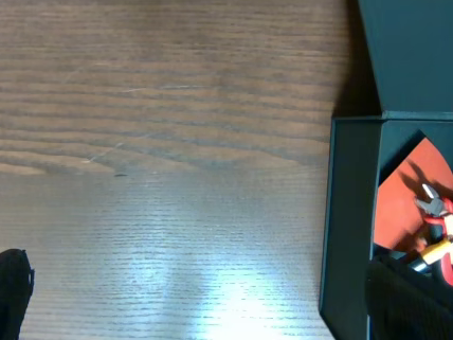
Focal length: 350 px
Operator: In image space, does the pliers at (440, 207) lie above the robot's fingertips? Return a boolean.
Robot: True.
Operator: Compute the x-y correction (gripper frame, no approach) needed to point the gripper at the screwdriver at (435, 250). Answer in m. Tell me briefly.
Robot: You'd move 0.188 m to the right and 0.119 m down.
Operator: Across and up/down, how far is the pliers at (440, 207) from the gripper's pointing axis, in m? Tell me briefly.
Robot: Shift 0.192 m to the right and 0.087 m down.
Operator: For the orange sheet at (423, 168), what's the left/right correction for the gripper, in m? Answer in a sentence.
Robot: The off-center distance of the orange sheet at (423, 168) from the gripper centerline is 0.190 m to the right.
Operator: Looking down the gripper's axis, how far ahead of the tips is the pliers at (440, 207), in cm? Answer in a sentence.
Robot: In the pointing direction, the distance still to close between the jaws and the pliers at (440, 207) is 15.2 cm.
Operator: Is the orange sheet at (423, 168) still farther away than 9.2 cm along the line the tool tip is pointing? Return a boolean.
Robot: True
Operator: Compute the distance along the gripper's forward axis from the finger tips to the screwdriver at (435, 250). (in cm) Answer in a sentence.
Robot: The gripper's remaining advance to be level with the screwdriver at (435, 250) is 13.8 cm.
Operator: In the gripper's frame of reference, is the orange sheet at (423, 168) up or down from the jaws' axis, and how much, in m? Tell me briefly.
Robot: It's 0.070 m down in the gripper's frame.
